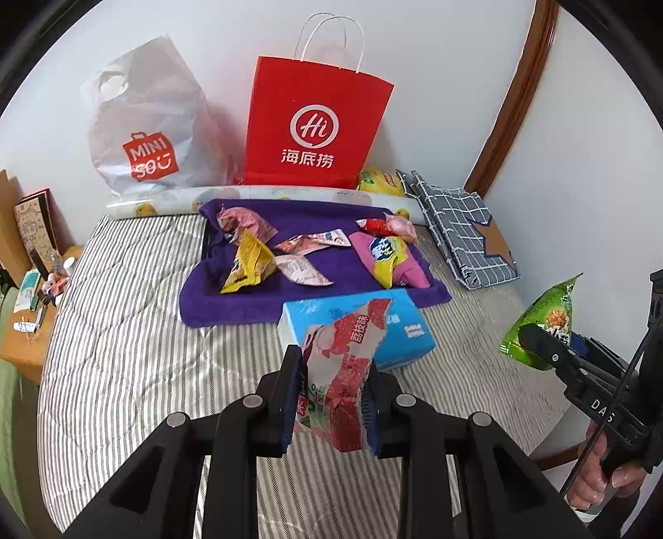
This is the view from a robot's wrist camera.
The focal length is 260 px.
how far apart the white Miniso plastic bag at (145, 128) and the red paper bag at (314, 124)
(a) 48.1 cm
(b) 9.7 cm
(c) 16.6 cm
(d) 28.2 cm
(d)
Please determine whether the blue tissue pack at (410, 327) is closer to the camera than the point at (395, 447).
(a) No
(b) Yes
(a)
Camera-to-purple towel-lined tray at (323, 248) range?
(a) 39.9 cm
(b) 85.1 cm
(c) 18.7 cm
(a)
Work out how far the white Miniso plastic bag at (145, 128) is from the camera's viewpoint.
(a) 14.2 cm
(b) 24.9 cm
(b)
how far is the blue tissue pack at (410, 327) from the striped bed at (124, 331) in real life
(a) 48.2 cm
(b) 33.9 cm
(b)
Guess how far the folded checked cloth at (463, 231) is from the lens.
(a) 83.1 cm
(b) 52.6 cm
(b)
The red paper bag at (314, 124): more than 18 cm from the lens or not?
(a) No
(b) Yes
(b)
